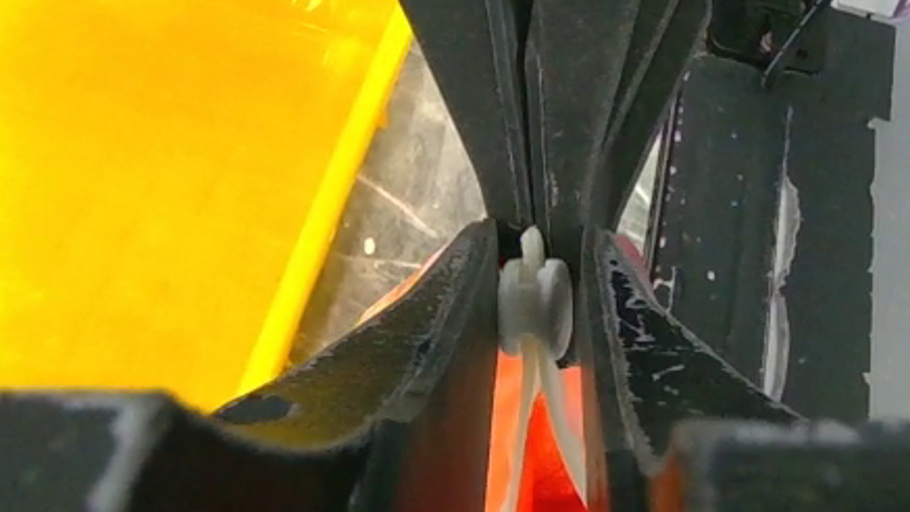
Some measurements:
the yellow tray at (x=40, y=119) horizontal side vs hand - left
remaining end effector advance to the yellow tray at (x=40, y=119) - 0.198 m
